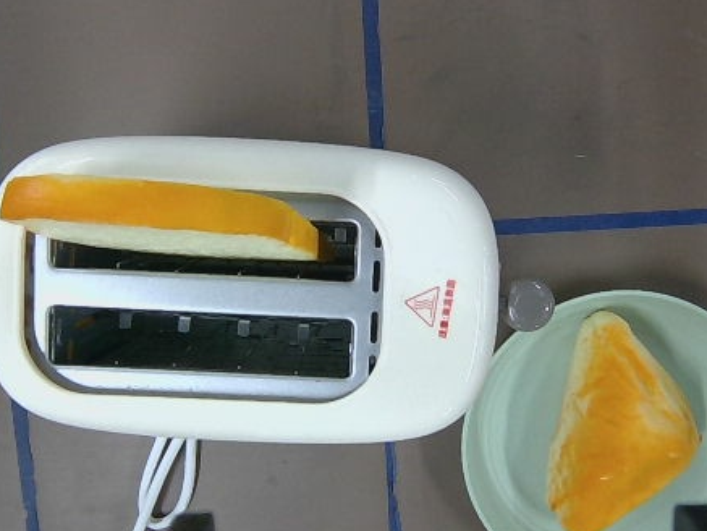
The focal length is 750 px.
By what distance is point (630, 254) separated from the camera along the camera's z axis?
47.6cm

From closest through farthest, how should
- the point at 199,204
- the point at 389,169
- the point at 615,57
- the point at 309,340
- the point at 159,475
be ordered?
the point at 199,204 < the point at 389,169 < the point at 309,340 < the point at 615,57 < the point at 159,475

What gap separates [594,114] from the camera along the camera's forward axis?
463mm

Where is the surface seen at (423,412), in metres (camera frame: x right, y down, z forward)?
(0.030, 0.063, 0.323)

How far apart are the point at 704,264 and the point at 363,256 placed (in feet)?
0.884

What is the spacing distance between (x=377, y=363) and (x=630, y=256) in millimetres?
233

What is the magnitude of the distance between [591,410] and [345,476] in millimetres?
168

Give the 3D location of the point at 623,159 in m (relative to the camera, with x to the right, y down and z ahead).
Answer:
(0.170, -0.067, 0.467)

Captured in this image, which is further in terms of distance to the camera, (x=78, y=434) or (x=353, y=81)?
(x=78, y=434)

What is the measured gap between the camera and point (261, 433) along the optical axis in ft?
1.071

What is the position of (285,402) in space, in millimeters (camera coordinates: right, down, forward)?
(-29, 58, 324)

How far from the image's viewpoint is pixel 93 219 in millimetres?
244

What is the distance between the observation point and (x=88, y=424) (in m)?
0.332

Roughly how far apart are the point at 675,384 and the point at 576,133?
17.1 cm

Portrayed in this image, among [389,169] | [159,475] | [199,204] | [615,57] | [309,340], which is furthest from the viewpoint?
[159,475]

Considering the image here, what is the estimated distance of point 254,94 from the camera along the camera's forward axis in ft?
1.545

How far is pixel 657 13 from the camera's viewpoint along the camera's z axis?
0.452 meters

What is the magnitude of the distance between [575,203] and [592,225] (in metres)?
0.019

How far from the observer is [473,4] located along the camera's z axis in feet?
1.498

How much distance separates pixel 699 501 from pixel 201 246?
1.267ft

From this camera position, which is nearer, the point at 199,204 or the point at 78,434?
the point at 199,204

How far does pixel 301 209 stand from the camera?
0.321m

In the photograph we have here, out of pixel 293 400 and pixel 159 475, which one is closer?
pixel 293 400
